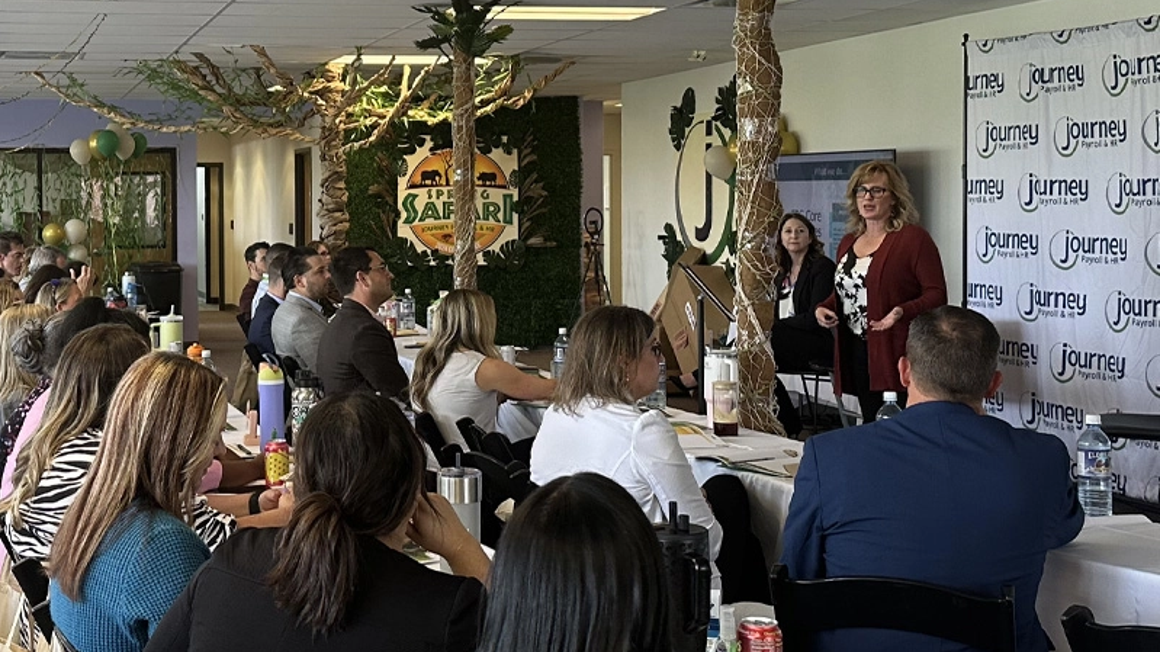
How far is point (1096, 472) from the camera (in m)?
4.707
